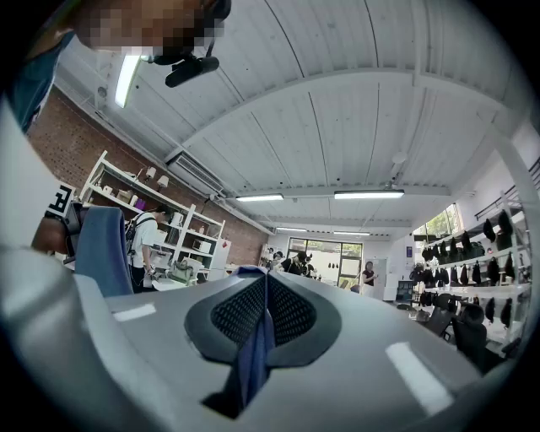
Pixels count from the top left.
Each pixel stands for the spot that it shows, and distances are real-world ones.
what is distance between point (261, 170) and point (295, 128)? about 1.19 m
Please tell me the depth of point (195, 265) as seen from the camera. about 2.39 m
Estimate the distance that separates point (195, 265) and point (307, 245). about 5.34 m
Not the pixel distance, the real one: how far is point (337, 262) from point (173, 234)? about 6.52 m
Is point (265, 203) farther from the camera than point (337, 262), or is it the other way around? point (337, 262)
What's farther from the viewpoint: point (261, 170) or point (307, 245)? point (307, 245)
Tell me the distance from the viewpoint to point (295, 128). about 1.55 m
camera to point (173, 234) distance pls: about 2.78 m
